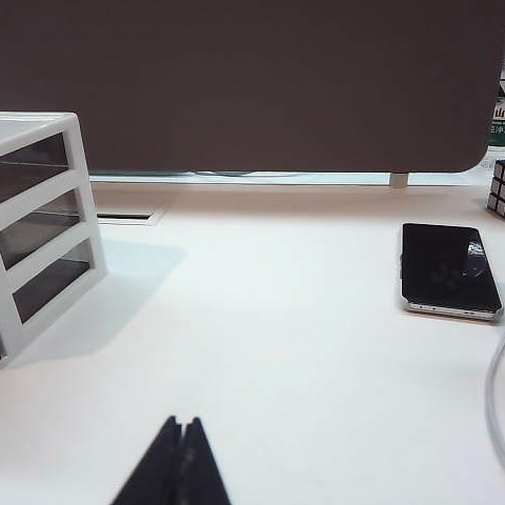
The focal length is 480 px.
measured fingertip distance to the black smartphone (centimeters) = 39
